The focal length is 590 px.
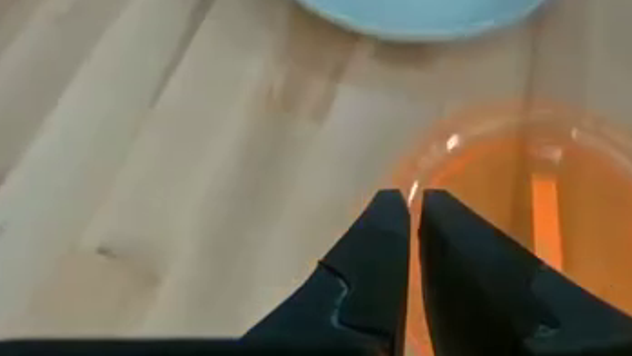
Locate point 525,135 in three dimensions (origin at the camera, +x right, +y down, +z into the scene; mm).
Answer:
(107, -22, 291)

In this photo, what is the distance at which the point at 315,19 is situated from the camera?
0.329 m

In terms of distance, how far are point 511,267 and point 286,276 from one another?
0.641 ft

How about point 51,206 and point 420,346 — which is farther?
point 51,206

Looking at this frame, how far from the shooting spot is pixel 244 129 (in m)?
0.297

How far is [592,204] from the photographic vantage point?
0.273 metres

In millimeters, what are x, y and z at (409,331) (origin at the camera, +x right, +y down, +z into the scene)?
(40, 63, 251)

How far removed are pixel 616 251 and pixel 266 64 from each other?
19.6 cm

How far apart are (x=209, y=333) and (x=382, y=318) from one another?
0.203m

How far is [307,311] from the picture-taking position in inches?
2.60

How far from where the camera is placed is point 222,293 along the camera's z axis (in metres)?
0.261

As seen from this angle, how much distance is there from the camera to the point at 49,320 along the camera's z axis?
10.21 inches

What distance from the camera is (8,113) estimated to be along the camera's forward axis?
30.5cm

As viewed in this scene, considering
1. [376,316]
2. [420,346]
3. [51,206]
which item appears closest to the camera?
[376,316]

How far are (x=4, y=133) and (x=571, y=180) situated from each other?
0.275 meters

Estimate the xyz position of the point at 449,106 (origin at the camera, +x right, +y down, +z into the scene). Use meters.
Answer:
(0.070, -0.037, 0.300)

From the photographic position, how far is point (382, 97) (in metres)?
0.304

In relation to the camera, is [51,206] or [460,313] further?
[51,206]

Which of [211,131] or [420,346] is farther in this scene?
[211,131]

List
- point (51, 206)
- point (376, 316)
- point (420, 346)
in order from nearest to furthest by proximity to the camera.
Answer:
point (376, 316) → point (420, 346) → point (51, 206)

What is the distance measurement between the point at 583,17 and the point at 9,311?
1.062 ft

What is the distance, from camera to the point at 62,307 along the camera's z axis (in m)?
0.261

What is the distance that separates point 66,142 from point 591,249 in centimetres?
25.2
